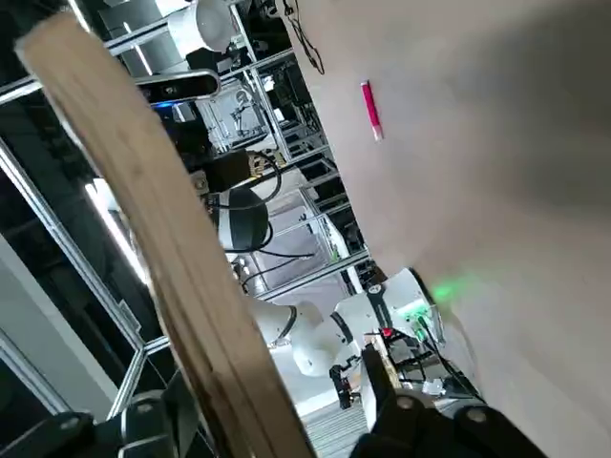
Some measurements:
Find the distance between the spot at (x=493, y=113) and the camera. Report lengths in centimetres. -> 40.7
Is it more than 100 cm from the camera to the spot at (x=517, y=339)? -> no
Out of the spot at (x=460, y=345) and the spot at (x=239, y=158), which one is the farther away? -> spot at (x=460, y=345)
Estimate the distance between the camera and the spot at (x=338, y=43). Report lengths in centimetres. -> 84.1
If I'm looking through this camera, how far away is the spot at (x=264, y=422)? Report lengths in centimetres. -> 8.4
How far is it from the spot at (x=338, y=43) over to the spot at (x=239, y=158)? Report lengths in centimetres. -> 58.6
What depth would a depth sensor at the camera report for the spot at (x=117, y=155)? Report lengths in centimetres. -> 7.3
